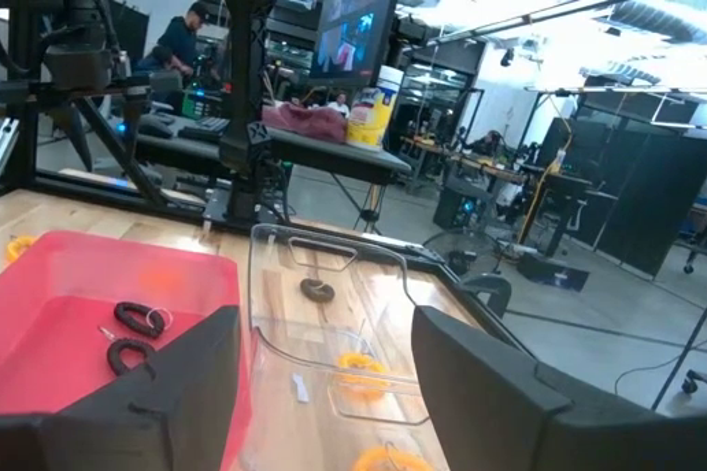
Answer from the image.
What is the projected distance from the fingertips to the red tray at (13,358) along the approach direction? A rough figure will do.
201 millimetres.
My hand camera: how far up or down to the red tray from my aim? A rough figure will do.
Down 149 millimetres.
Please say distance from gripper finger tip until the orange spring keychain at (354,360). A rough figure will do.
365 millimetres.
Would you need to slide right to line up with the red tray? Write 1 for yes and 0 for no.
0
